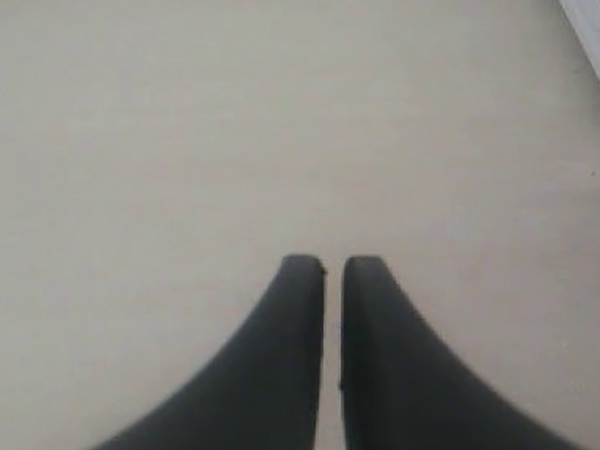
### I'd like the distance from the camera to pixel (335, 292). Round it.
About 11cm.

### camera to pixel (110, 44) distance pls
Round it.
About 52cm.

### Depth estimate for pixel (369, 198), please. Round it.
About 38cm.

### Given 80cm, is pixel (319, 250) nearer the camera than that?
Yes.

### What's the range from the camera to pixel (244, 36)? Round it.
About 51cm.

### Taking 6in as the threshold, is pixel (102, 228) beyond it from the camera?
Yes.

